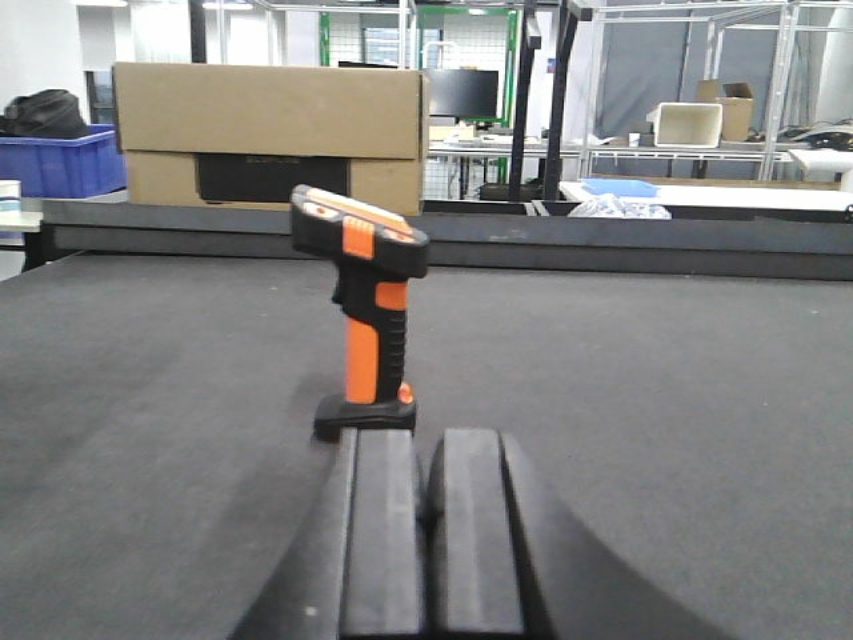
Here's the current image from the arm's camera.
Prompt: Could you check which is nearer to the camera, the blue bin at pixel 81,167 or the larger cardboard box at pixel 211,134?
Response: the larger cardboard box

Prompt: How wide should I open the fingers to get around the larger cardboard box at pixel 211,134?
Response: 21.4 centimetres

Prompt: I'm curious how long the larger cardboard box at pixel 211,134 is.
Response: 47.5 centimetres

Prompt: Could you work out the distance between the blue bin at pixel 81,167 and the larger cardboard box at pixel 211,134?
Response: 92.4 centimetres

